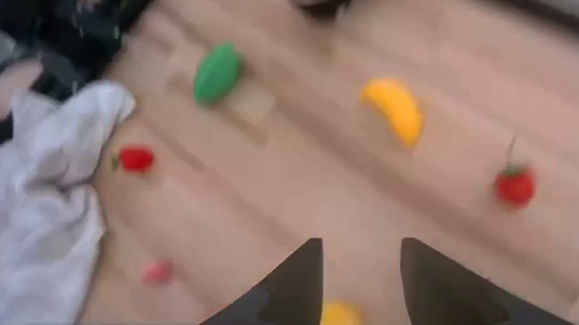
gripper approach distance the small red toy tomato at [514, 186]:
24cm
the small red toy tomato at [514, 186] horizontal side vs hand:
right
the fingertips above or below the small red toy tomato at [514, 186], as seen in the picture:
below
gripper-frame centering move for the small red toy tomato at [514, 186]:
18cm to the right / 7cm down
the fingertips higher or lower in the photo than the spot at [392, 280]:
higher
